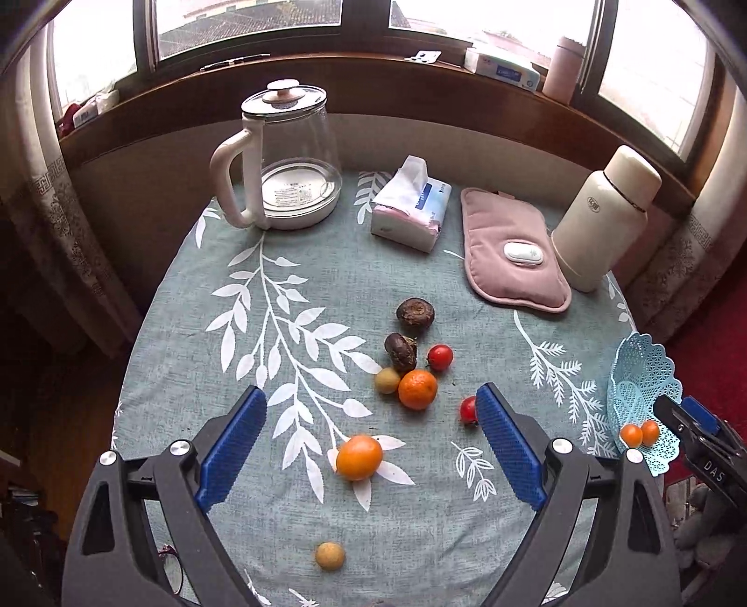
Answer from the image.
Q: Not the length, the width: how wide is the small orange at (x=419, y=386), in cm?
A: 3.7 cm
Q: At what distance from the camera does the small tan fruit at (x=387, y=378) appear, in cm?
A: 27.6 cm
